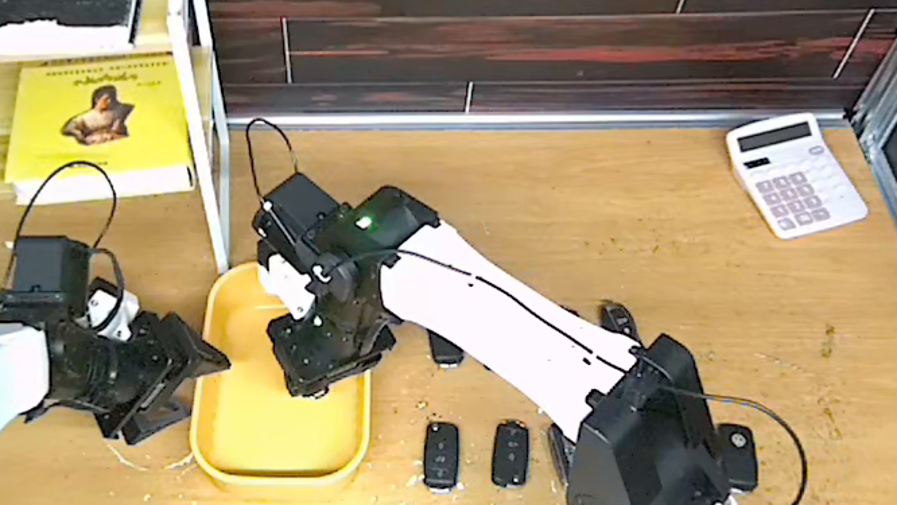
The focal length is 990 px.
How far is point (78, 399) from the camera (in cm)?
80.7
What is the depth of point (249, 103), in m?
1.25
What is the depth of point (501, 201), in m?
1.16
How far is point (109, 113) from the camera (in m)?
0.97
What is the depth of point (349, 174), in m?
1.20
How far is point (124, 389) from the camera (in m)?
0.83
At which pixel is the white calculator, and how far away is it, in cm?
(792, 164), 116.0 cm
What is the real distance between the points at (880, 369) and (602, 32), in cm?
47.2
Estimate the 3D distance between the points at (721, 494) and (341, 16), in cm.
68.8
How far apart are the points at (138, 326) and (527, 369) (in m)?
0.38
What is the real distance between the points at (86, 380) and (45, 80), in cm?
36.2
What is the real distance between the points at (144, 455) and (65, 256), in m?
0.25
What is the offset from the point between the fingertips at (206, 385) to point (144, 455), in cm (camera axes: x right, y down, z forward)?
-6.3, 7.1, 1.9
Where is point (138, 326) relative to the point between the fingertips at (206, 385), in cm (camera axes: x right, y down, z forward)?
-5.0, -6.3, -7.0
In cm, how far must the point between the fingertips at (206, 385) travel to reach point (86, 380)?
16.1
